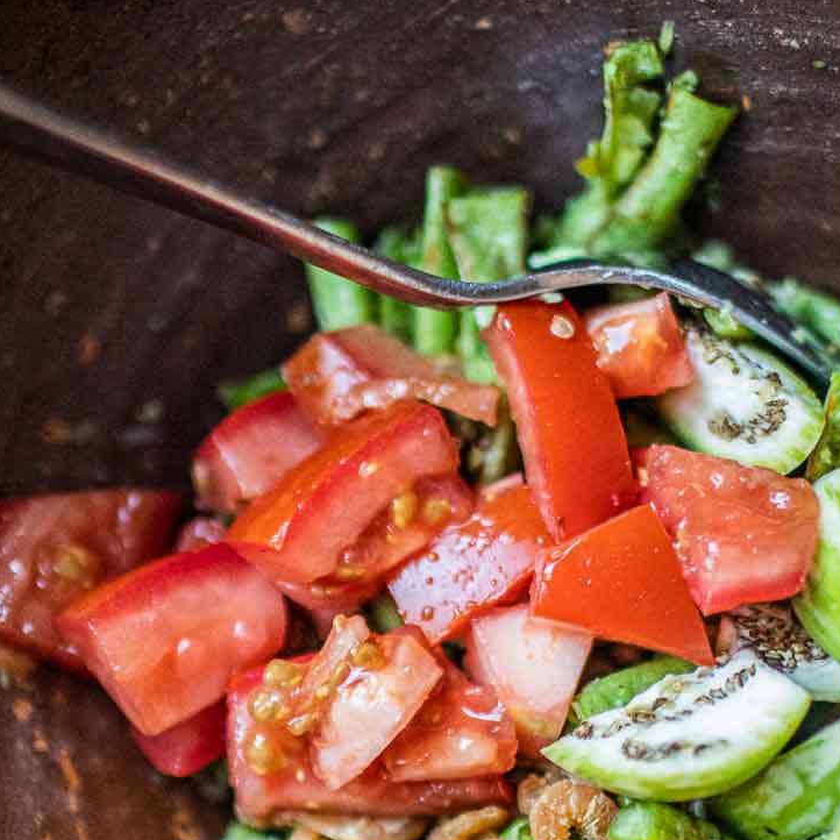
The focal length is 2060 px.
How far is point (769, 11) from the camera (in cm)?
29.2
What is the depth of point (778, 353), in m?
0.315
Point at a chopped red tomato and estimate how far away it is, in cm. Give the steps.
Location: (306, 789)
Edge pixels: (228, 748), (504, 805)
Size in pixels = sqrt((504 - 228)^2 + (805 - 748)^2) = 282 px
Actual size: about 4.3 cm
Depth = focal length * actual size / size in pixels = 2060 * 4.3 / 282 = 31.4 cm
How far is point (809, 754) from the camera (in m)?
0.290
